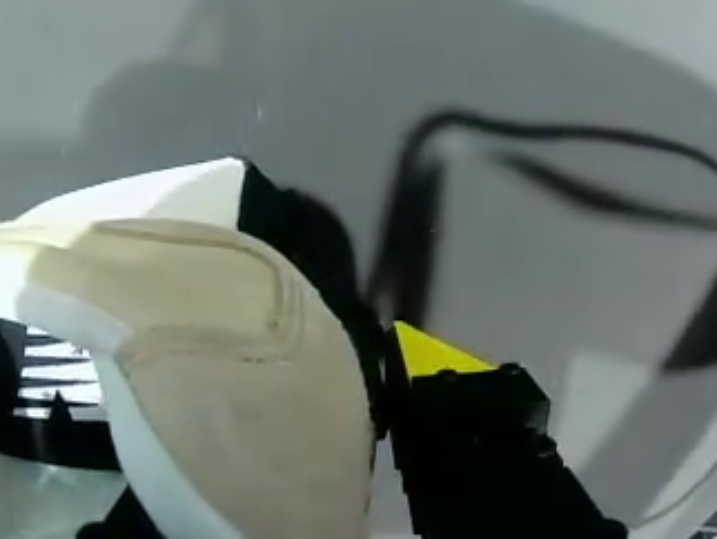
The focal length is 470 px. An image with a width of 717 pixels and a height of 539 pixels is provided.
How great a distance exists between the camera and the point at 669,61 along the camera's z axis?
234 millimetres

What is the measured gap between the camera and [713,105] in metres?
0.249

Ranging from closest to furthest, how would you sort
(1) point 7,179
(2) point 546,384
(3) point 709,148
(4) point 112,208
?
(4) point 112,208 → (1) point 7,179 → (2) point 546,384 → (3) point 709,148

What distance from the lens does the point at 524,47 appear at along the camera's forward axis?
0.678 ft

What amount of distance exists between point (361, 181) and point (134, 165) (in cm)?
9.3

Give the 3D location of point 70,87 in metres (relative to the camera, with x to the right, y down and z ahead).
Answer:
(-0.121, -0.069, 0.159)

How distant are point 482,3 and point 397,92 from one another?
0.226 ft

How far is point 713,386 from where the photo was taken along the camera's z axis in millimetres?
270

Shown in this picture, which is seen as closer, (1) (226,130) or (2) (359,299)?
(1) (226,130)

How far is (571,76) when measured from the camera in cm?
21.5

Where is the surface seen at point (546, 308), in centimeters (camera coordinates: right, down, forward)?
(9.2, 2.3, 22.2)

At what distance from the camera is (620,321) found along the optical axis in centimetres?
23.6

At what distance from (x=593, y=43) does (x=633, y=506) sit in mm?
304

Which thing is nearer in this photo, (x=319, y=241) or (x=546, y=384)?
(x=319, y=241)

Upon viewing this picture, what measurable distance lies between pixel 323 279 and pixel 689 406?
0.272 metres

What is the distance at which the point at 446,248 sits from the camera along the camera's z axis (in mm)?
205

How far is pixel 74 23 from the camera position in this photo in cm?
15.5

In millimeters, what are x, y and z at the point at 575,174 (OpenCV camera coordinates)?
(111, -44, 220)

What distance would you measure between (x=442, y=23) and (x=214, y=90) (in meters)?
0.109

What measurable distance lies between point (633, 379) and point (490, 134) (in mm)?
172

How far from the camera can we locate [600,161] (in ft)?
0.733

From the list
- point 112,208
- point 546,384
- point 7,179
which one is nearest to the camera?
point 112,208
